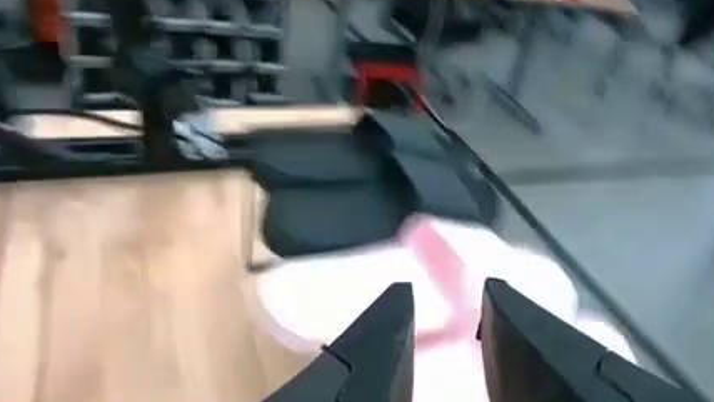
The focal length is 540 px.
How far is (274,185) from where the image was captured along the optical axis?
1.659 feet

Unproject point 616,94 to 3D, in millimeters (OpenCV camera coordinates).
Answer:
(1916, -788, 3872)

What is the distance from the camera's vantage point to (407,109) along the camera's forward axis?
9.789ft

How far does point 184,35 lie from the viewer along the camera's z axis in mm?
2273

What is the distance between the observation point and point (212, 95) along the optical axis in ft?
8.068

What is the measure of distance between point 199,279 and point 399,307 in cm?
56.7

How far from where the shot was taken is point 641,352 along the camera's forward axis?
182.2 centimetres

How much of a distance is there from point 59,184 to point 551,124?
9.935ft

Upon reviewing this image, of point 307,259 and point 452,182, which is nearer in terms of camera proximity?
point 307,259

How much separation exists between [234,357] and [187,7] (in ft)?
6.532

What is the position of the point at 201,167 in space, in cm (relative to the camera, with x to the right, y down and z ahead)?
(-22.3, -4.7, 79.5)

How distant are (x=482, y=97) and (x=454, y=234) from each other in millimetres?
3101

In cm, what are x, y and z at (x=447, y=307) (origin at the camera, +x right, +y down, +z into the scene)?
(6.8, 8.0, 39.9)

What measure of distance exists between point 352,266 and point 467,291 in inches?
3.87

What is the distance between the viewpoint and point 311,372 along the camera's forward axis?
0.068m

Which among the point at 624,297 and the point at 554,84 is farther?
the point at 554,84

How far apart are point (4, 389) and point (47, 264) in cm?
15.9

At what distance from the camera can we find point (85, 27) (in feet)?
7.163

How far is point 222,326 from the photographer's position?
574 mm

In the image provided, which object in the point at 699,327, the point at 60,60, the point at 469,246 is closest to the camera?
the point at 469,246

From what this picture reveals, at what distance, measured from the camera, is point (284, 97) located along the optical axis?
258.8 cm

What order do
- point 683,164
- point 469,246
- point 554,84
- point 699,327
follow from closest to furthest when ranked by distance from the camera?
point 469,246 → point 699,327 → point 683,164 → point 554,84

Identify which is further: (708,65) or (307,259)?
(708,65)
